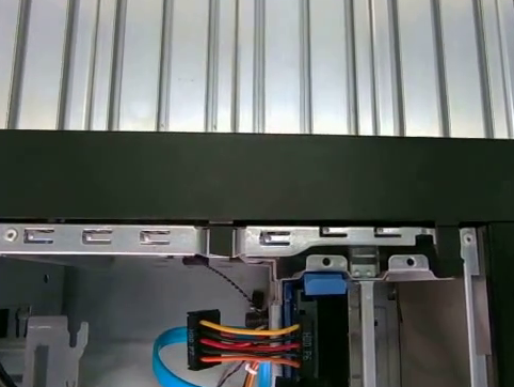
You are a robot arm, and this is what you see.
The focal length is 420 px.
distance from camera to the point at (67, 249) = 16.4 cm
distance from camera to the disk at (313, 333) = 17.0 cm
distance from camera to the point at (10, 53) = 37.1 cm
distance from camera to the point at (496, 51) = 37.4 cm
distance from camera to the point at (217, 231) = 16.6 cm
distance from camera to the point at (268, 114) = 36.1 cm
